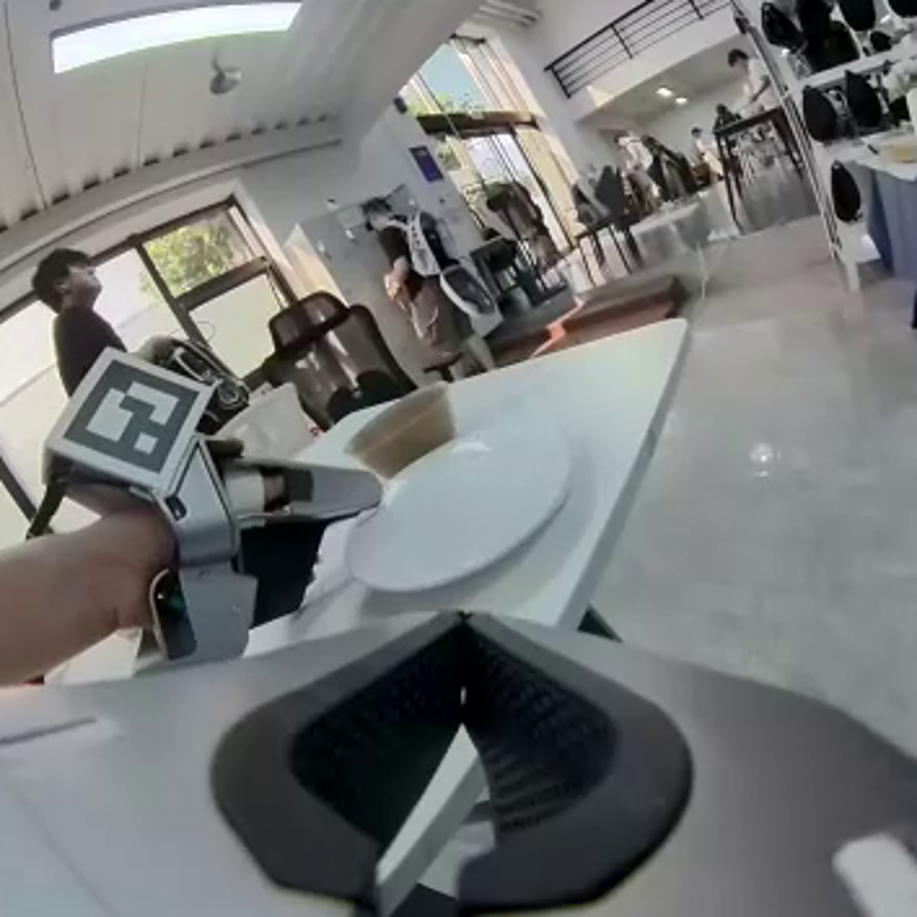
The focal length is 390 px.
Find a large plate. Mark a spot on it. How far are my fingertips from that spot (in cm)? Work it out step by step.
Where the fingertips would meet: pixel (443, 604), depth ≈ 10.7 cm
Large plate: pixel (490, 490), depth ≈ 24.6 cm
Ahead = object depth − fingertip depth = 24.6 − 10.7 = 13.9 cm
Right of the fingertips ≈ 2.2 cm
Down from the fingertips ≈ -0.9 cm
Total distance = √(ahead² + right² + down²) = √(13.9² + 2.2² + (-0.9)²) = 14.1 cm
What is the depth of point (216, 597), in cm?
16.5
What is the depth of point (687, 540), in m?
1.01
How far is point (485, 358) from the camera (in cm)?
291.8
